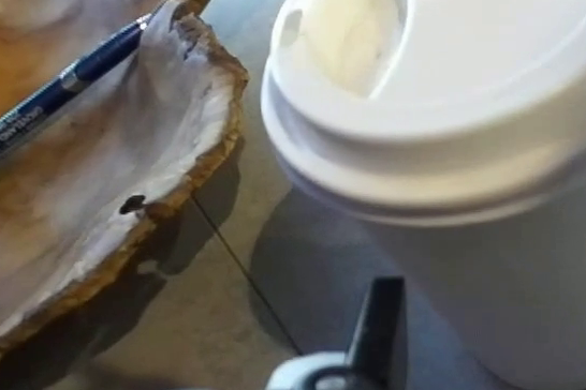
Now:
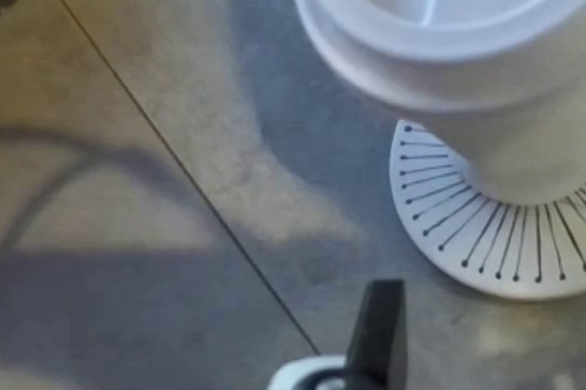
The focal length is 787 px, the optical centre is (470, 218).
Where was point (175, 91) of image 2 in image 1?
hidden
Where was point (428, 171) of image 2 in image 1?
out of view
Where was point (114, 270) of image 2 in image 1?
out of view
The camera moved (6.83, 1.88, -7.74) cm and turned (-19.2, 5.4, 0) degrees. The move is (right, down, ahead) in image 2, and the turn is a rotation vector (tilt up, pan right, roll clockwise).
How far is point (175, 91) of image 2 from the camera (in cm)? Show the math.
In image 1: hidden, so can't triangulate
Depth by eye ~ 31.8 cm
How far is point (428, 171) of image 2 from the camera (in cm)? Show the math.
In image 1: out of view, so can't triangulate
Depth by eye ~ 27.7 cm
